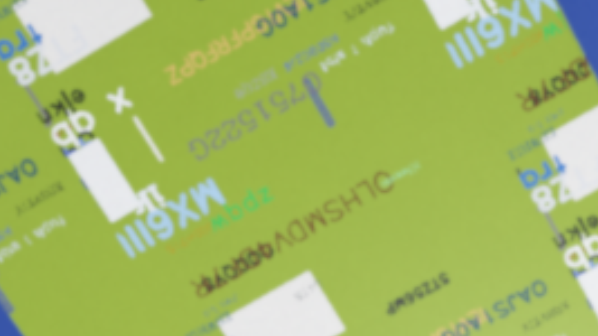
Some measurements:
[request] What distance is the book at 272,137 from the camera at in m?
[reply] 0.263
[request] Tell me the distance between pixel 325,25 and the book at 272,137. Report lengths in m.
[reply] 0.030
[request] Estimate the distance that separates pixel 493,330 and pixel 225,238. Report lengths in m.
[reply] 0.073
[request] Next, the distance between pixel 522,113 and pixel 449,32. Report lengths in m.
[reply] 0.027
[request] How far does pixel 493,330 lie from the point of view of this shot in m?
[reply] 0.279
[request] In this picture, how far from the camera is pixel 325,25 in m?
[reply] 0.257
